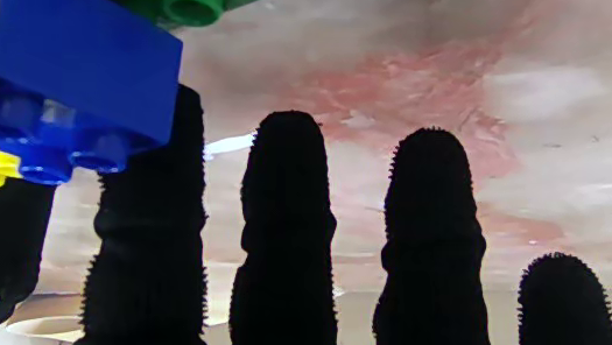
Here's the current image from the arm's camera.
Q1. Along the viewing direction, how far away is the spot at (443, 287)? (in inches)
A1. About 5.2in.

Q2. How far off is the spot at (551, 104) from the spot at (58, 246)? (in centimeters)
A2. About 36.8cm.

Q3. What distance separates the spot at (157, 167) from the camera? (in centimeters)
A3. About 12.0cm.

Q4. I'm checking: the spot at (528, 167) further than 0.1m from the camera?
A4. Yes.

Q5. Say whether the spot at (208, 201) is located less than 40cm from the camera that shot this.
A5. Yes.

